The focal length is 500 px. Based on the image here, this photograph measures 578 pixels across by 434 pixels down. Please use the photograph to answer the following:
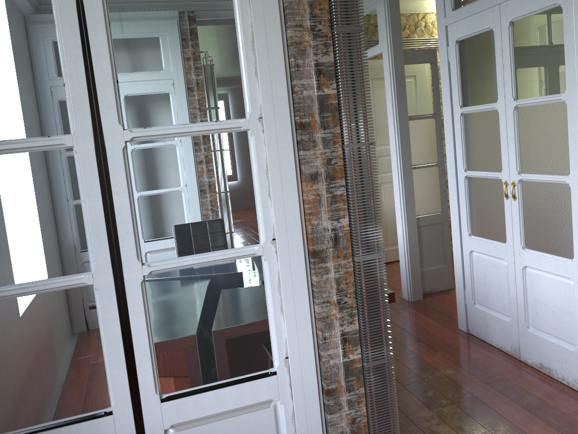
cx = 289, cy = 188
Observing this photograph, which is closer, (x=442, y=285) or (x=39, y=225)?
(x=39, y=225)

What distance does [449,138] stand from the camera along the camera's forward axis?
3.54 meters

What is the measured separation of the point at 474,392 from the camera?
283 cm

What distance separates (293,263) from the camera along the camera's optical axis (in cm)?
174

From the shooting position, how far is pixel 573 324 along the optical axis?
2.72 meters

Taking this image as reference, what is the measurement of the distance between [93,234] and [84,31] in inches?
24.2

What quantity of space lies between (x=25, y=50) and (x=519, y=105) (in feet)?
8.33

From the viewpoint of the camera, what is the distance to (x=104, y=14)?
4.98 ft

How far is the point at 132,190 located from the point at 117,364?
56 cm

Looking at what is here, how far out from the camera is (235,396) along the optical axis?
1720 mm

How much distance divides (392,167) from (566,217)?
1.83 metres

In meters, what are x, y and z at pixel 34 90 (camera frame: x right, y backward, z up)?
(-0.76, -1.49, 0.29)

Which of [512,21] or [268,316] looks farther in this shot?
[512,21]

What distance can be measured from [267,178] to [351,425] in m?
0.96

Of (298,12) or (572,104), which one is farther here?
(572,104)

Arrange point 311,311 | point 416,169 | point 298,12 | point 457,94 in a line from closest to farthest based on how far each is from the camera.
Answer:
1. point 298,12
2. point 311,311
3. point 457,94
4. point 416,169

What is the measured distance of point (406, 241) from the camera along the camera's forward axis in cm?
435

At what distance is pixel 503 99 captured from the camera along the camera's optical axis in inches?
118

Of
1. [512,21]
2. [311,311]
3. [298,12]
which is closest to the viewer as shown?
[298,12]

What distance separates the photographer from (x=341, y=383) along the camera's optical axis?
5.94ft

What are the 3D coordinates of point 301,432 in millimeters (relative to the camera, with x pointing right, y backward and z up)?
(45, -1791, -870)

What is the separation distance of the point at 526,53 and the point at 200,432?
8.27 feet

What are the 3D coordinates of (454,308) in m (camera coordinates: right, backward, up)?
(1.37, -4.14, -0.99)
